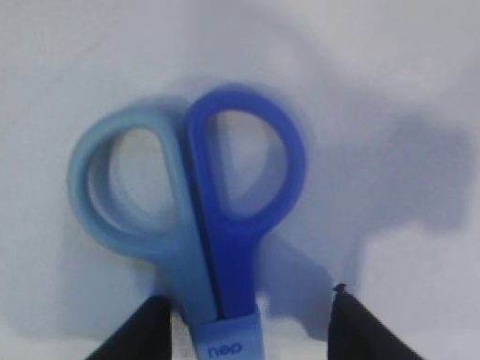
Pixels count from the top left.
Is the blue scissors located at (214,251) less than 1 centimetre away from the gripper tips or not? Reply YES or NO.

NO

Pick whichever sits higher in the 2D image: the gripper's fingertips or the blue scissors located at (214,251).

the blue scissors located at (214,251)

